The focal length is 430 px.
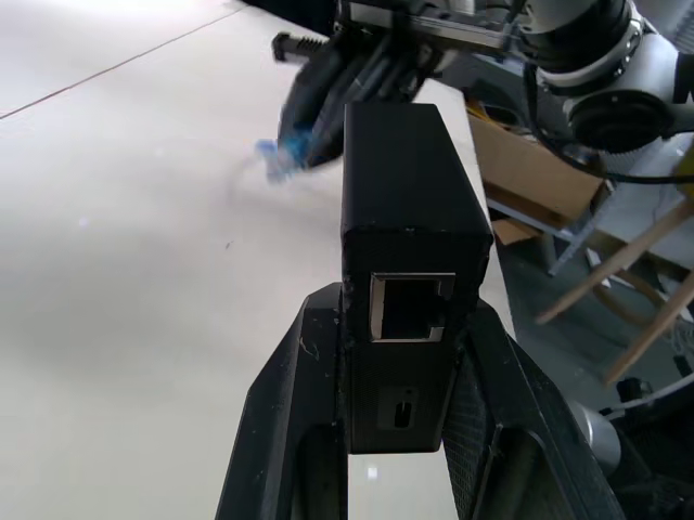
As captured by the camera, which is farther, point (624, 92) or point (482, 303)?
point (624, 92)

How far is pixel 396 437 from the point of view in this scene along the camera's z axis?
0.283 ft

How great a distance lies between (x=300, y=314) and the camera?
80 millimetres

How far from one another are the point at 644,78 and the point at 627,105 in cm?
1.6

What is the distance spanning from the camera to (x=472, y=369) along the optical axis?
0.224 feet

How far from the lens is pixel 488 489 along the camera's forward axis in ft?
0.211

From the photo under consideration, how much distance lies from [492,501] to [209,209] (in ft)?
0.842

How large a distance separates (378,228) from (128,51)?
0.460m

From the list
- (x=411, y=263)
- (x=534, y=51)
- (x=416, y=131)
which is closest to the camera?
(x=411, y=263)

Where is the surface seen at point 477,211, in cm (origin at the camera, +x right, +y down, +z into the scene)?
(2.1, -0.8, 6.9)

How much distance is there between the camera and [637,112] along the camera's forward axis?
10.21 inches

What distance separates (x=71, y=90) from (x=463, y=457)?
0.391 meters

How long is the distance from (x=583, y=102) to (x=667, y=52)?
0.179ft

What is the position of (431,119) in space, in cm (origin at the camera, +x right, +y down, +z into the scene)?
(1.9, -3.2, 9.7)

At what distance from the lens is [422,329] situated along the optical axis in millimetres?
71

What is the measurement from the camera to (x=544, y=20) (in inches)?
8.90

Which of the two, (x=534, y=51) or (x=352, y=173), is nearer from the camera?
(x=352, y=173)

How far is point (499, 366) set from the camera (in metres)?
0.067

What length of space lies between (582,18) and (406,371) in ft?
0.794

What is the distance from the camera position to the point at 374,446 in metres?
0.089

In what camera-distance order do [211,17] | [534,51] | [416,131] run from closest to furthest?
[416,131] → [534,51] → [211,17]

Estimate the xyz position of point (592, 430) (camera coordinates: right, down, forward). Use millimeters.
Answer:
(216, 150, 373)

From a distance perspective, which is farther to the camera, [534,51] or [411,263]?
[534,51]
